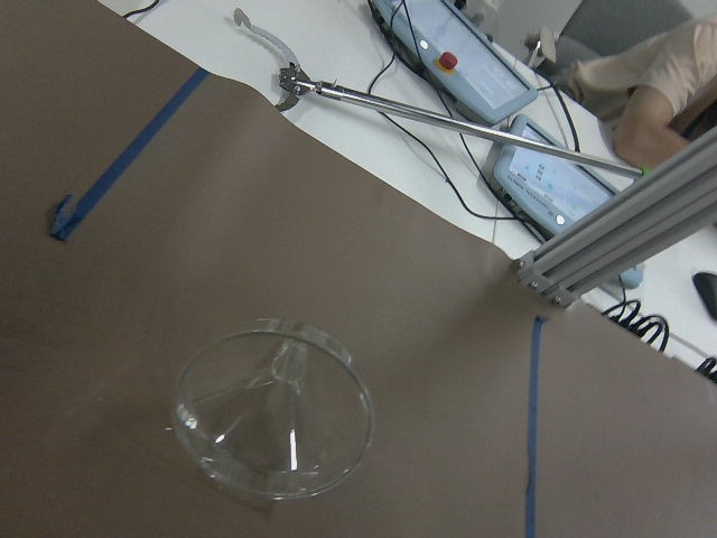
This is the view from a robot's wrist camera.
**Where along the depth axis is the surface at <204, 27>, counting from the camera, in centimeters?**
Approximately 67.4 centimeters.

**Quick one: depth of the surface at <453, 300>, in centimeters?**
Approximately 47.9 centimeters.

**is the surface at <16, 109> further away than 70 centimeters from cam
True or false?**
False.

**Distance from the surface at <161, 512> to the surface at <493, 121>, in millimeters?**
Approximately 736 millimeters.

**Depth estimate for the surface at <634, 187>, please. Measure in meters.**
Approximately 0.443 meters.

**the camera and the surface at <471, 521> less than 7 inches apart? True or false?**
False.

